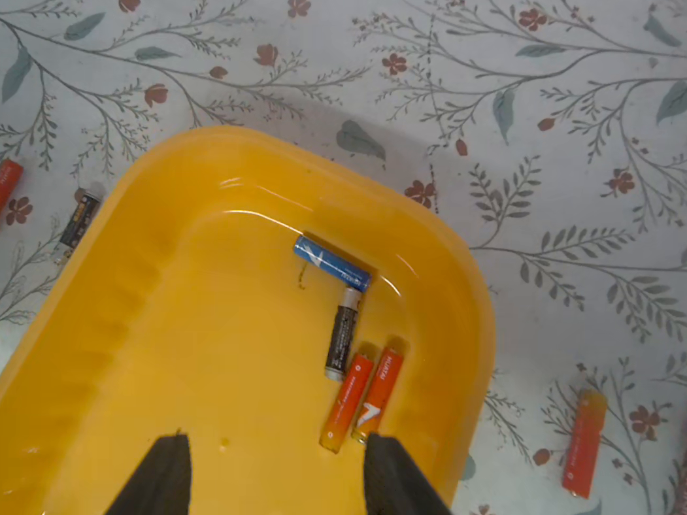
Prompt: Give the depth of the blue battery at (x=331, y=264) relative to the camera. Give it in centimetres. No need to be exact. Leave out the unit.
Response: 23

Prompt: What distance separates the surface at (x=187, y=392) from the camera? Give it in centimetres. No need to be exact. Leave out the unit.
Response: 22

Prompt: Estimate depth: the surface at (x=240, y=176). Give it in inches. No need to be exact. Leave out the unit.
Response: 9

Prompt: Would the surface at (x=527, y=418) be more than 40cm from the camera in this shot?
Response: No.

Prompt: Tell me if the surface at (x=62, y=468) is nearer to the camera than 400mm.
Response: Yes.

